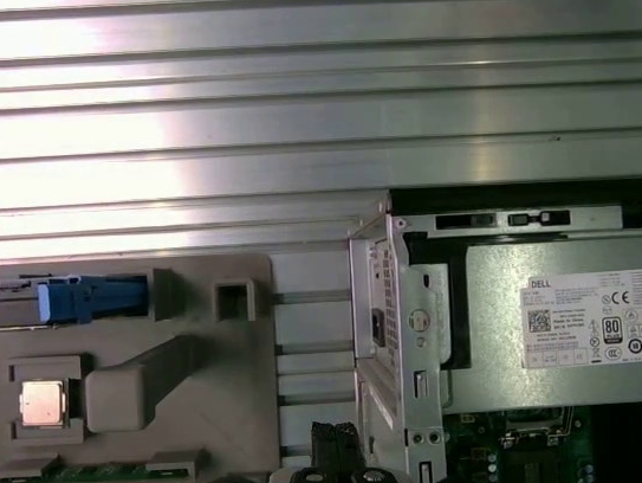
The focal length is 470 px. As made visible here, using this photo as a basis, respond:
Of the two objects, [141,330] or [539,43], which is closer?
[141,330]

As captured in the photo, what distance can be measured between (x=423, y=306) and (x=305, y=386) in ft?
0.633

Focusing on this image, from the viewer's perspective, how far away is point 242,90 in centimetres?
37.7

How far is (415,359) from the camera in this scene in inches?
7.71

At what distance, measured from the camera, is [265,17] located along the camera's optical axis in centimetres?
38.1

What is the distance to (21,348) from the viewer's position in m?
0.347

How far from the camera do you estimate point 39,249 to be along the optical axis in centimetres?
36.1

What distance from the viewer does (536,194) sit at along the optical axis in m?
0.207

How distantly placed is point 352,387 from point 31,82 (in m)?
0.353

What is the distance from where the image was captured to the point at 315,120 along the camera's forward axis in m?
0.378

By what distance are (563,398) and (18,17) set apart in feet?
1.522

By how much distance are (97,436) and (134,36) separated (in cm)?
31.6

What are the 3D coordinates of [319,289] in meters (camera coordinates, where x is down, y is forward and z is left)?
(0.038, 0.368, 0.001)

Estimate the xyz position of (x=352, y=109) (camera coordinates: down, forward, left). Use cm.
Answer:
(-10.6, 38.0, -2.5)

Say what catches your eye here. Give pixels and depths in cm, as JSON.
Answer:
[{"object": "holder block", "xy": [226, 385], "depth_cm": 35.4}, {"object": "disk", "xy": [0, 301], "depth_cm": 20.6}]

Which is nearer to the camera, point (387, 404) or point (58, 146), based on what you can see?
point (387, 404)

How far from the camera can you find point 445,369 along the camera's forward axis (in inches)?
7.86

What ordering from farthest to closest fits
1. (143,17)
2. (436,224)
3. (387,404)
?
1. (143,17)
2. (387,404)
3. (436,224)
